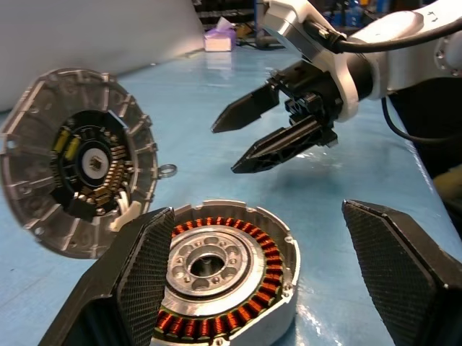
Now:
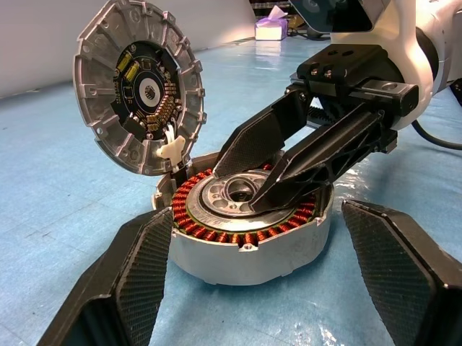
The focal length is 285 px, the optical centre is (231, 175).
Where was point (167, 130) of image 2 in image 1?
[119, 197]
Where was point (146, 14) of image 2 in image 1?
[83, 82]
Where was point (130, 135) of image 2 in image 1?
[77, 220]
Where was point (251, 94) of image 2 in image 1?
[206, 118]
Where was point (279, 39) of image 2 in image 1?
[229, 50]
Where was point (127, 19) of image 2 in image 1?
[60, 94]
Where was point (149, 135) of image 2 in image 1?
[99, 210]
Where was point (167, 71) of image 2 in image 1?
[113, 134]
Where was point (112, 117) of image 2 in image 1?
[54, 209]
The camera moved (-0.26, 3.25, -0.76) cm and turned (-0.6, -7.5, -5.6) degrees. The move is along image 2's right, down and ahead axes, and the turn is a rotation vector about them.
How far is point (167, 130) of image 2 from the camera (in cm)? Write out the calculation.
In image 1: (119, 197)
Lens distortion: small
Without the rotation = (119, 197) rotated by (0.6, 7.5, 5.6) degrees = (159, 184)
Parallax in y = 184 − 130 = 54 px
Pixels from centre = 184 − 175 = 9 px
Depth = (focal length × move down − pixels from centre × move ahead) ÷ parallax = (285 × 3.25 − 9 × (-0.76)) ÷ 54 = (926.25 − (-6.84)) ÷ 54 = 933.09 ÷ 54 = 17.3 cm
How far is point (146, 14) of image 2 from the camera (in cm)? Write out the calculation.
In image 1: (83, 82)
Lens distortion: too large to triangulate
Depth by eye ≈ 13.9 cm
